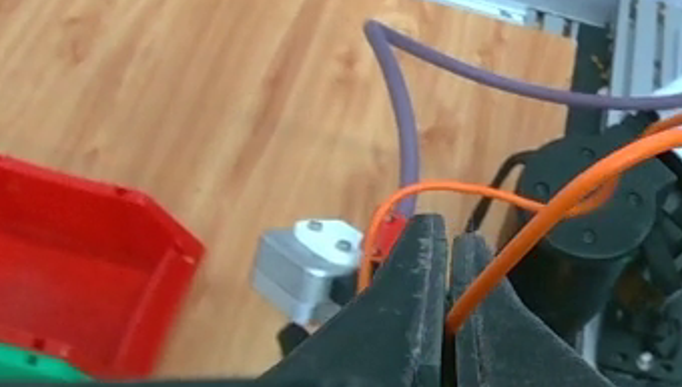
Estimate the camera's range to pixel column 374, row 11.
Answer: 32.2 inches
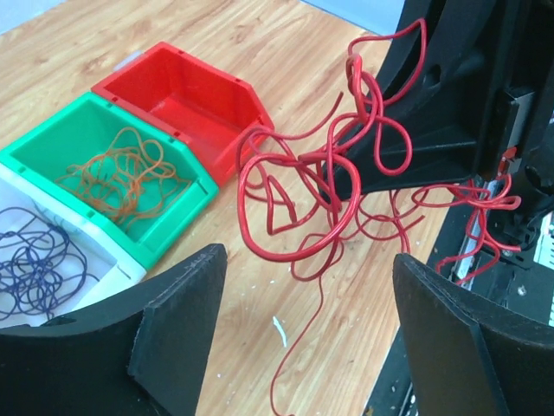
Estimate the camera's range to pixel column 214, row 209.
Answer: 18.3 inches
